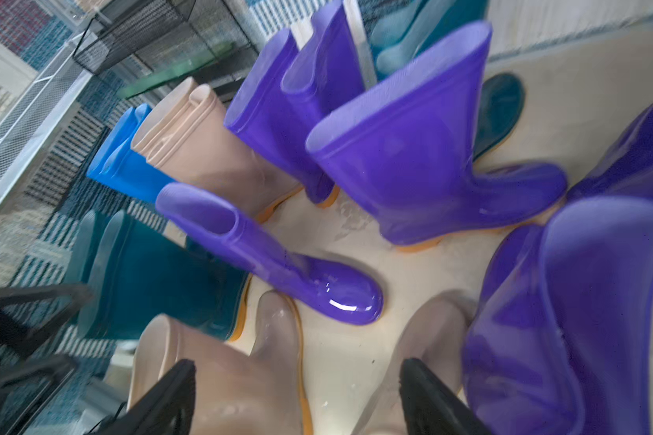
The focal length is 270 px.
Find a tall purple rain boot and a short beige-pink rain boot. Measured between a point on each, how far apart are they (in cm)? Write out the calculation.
Tall purple rain boot: at (335, 289), depth ≈ 41.3 cm
Short beige-pink rain boot: at (251, 426), depth ≈ 30.5 cm
Offset in the image plane ≈ 16.7 cm
Depth offset = 41.3 − 30.5 = 10.8 cm
Distance = √(offset in the image plane² + depth offset²) = √(16.7² + 10.8²) = 19.9 cm
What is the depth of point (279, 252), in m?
0.354
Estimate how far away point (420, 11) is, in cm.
26.8
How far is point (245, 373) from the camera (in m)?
0.311
